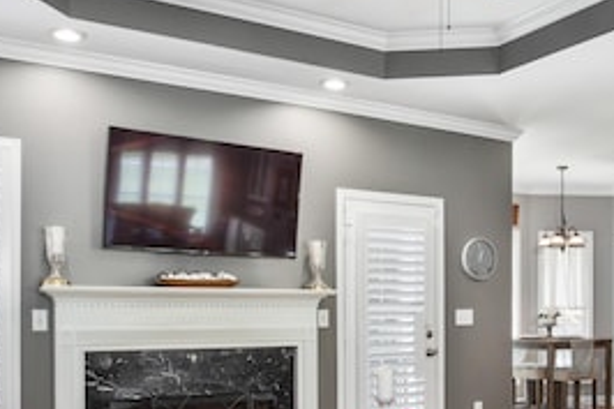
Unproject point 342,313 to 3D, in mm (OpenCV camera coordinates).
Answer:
(265, 772, 5383)

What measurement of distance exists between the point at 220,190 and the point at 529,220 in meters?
5.43

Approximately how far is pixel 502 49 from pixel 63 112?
106 inches

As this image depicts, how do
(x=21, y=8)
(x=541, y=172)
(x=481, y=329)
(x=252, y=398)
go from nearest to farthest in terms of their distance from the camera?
(x=21, y=8) < (x=252, y=398) < (x=481, y=329) < (x=541, y=172)

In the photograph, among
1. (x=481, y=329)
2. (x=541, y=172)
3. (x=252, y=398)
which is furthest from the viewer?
(x=541, y=172)

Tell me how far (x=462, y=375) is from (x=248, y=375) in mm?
1827

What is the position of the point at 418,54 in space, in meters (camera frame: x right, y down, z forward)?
(0.76, -0.98, 5.11)

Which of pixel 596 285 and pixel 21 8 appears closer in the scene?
pixel 21 8

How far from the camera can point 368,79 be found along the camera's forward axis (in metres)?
5.13

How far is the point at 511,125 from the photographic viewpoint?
617 cm

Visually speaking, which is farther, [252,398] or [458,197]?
[458,197]

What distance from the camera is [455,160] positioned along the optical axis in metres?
6.01

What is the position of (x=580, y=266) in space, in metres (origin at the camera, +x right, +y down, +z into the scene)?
(3.46, 0.77, 9.20)

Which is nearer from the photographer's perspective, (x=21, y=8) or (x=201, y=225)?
(x=21, y=8)

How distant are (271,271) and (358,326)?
76 cm

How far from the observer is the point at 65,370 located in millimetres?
4516

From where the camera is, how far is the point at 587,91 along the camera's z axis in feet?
17.0

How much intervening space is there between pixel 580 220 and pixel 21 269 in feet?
22.8

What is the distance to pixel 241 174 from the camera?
512cm

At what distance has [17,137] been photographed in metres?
4.70

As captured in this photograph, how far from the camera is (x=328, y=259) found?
5.42 metres

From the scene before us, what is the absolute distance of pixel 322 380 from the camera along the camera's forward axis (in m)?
5.25

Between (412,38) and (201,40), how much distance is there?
53.4 inches
